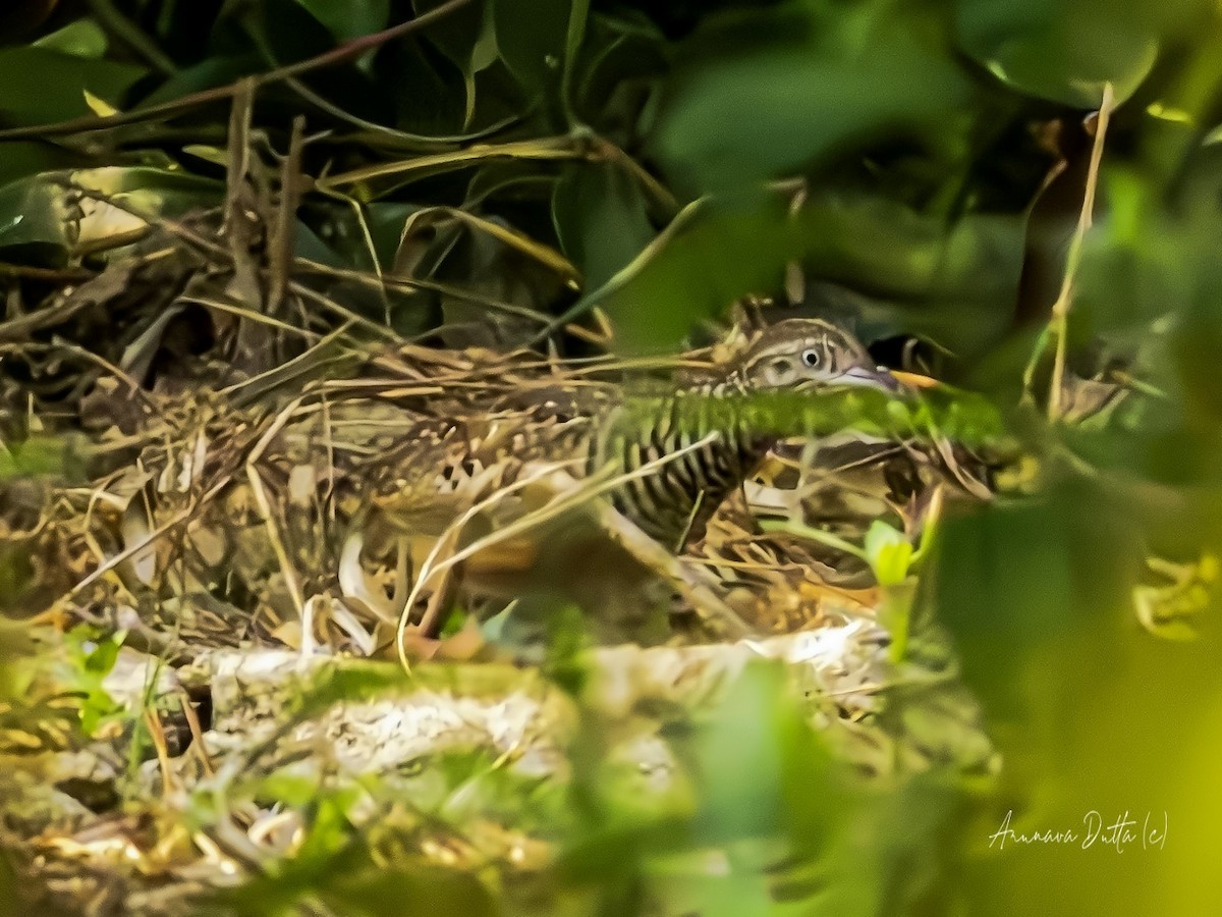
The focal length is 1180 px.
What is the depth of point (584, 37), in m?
0.283
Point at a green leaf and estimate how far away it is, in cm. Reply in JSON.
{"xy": [801, 108], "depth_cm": 28.3}
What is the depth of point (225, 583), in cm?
28.5
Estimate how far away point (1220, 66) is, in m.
0.288
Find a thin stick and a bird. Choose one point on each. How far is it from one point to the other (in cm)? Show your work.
Thin stick: pixel (1075, 257), depth ≈ 28.8 cm
Bird: pixel (603, 459), depth ≈ 28.5 cm
Offset across the image ≈ 12.5 cm
Depth offset = 28.8 - 28.5 = 0.3 cm
Straight-line distance = √(offset across the image² + depth offset²) = √(12.5² + 0.3²) = 12.5 cm
